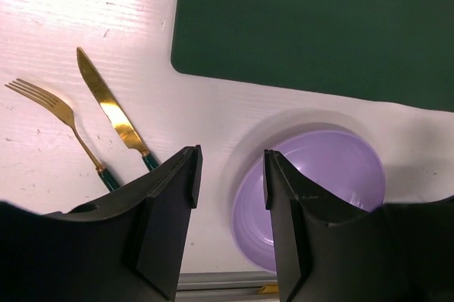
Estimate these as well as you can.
Relative to the camera, the knife at pixel (121,123) sits at a depth of eleven inches.
To bring the tool in line with the knife at pixel (121,123), nudge it left.
The lateral move that lines the hand up with the fork is seven inches left.
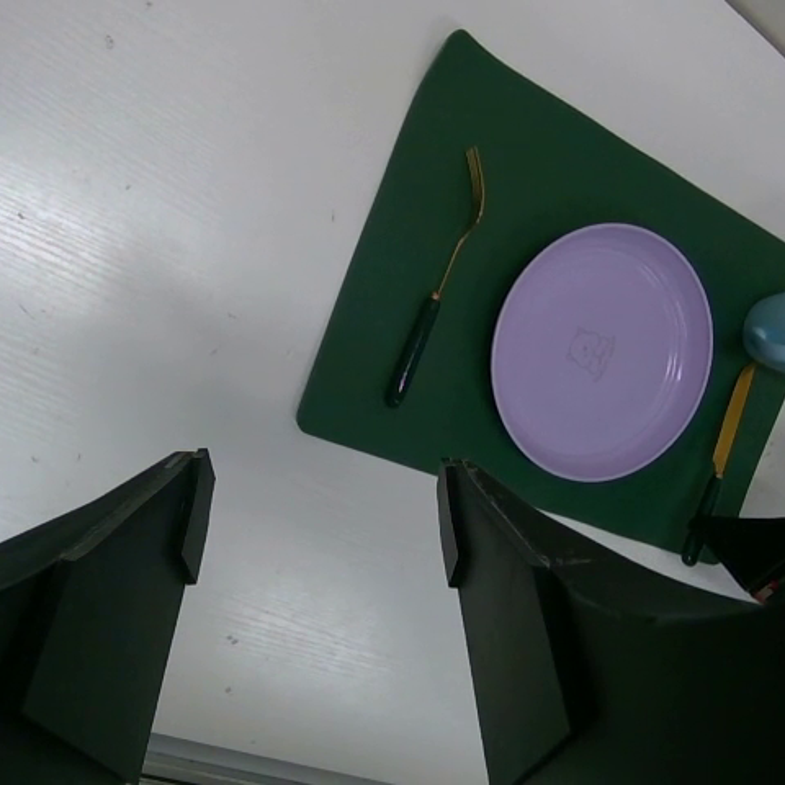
Relative to the camera, the fork sits at a depth of eighteen inches.
To bring the tool in line with the plate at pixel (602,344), nudge it right.
The lateral move that lines the hand up with the fork is two inches right.
